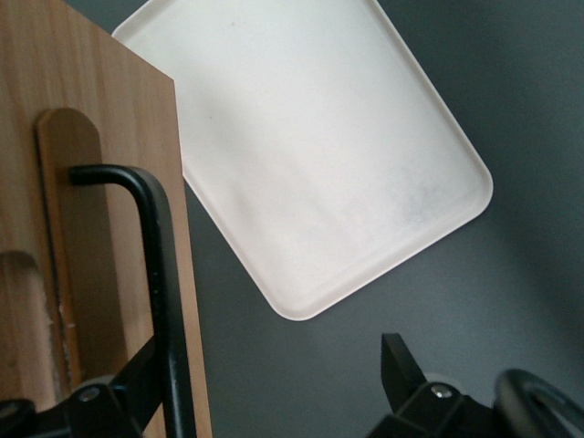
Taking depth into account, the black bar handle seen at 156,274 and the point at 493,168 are 34.8 cm apart.
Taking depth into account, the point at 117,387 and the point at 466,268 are 35.3 cm apart.
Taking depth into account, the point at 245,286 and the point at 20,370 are 29.0 cm apart.
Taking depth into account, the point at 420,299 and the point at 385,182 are 13.2 cm apart.
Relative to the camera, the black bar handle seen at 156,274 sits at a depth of 12.5 cm.
